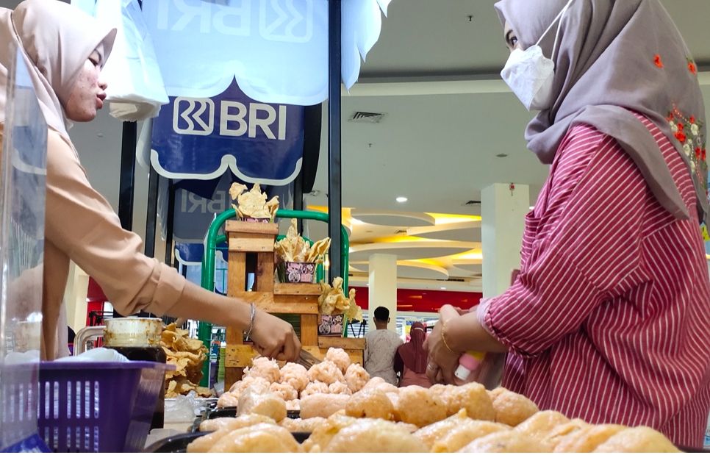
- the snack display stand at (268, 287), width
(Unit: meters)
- 0.43 meters
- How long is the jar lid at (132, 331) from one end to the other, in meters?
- 0.10 meters
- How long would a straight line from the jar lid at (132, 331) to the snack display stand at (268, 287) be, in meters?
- 0.85 meters
